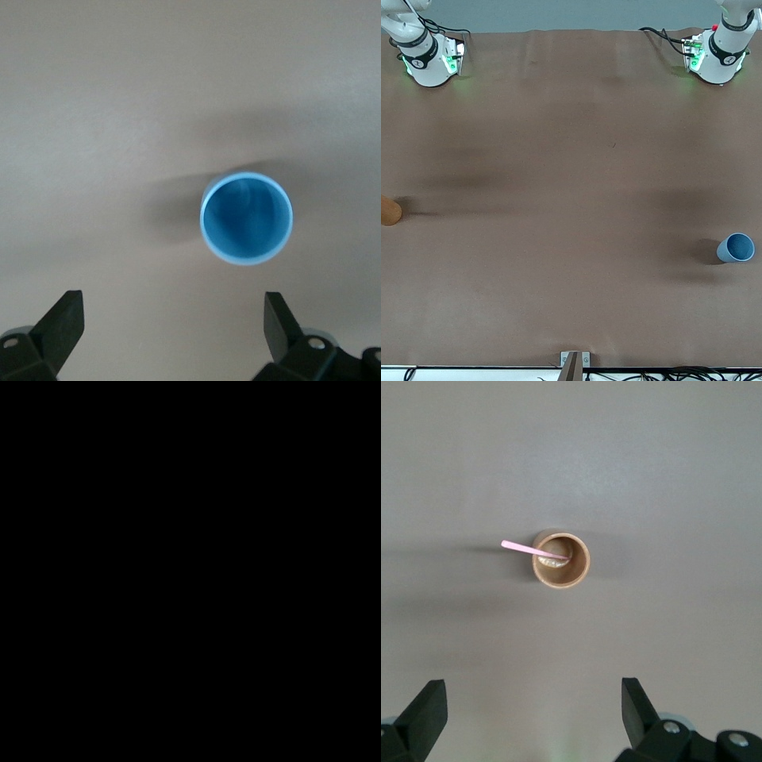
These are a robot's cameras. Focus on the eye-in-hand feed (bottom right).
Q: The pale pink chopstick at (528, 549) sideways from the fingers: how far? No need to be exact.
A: My estimate is 2 cm left.
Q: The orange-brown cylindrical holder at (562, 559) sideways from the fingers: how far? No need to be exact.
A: My estimate is 3 cm right.
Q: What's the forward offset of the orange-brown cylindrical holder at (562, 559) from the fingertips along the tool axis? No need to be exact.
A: Roughly 37 cm ahead of the tips.
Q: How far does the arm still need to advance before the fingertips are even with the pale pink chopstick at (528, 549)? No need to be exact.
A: 24 cm.
